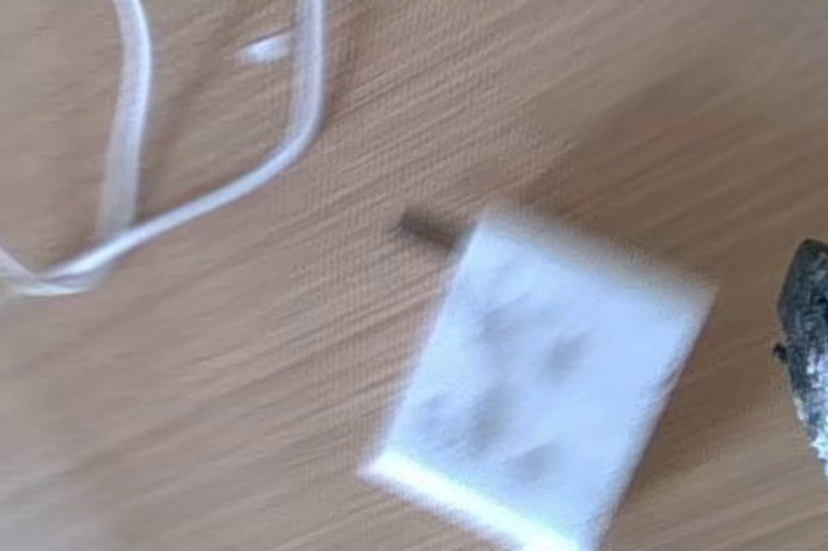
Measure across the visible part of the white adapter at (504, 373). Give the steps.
Real span: about 4.2 cm
Edge pixels: (426, 339), (648, 437)
Span in pixels = sqrt((648 - 426)^2 + (437 - 339)^2) = 243 px
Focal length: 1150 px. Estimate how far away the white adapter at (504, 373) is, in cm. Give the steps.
Depth = focal length * real span / span in pixels = 1150 * 4.2 / 243 = 19.9 cm
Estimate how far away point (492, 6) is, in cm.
24.9
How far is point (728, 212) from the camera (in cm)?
23.4
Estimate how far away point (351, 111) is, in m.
0.261
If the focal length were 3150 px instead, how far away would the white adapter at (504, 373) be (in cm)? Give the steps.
Depth = focal length * real span / span in pixels = 3150 * 4.2 / 243 = 54.4 cm
